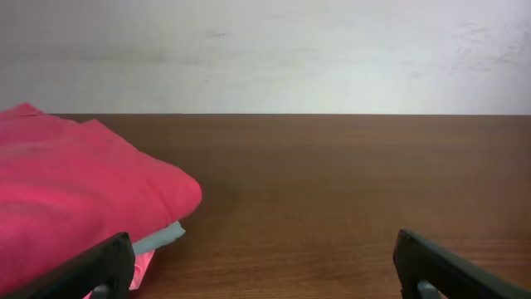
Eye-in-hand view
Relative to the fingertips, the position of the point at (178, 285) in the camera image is lower.
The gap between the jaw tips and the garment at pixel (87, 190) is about 176 mm.
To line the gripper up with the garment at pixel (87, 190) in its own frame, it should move 138 mm left and 47 mm down.
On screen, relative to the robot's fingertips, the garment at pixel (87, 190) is higher.
